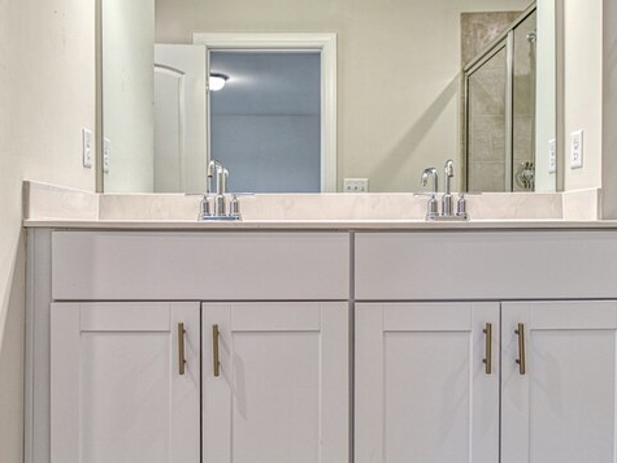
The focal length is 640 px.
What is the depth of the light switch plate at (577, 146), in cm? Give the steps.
Edge pixels: (576, 130), (575, 169)
Real size ≈ 11.6 cm
Apparent size = √((576 - 575)² + (169 - 130)²) = 39 px
Depth = focal length · real size / apparent size = 640 · 11.6 / 39 = 190.4 cm
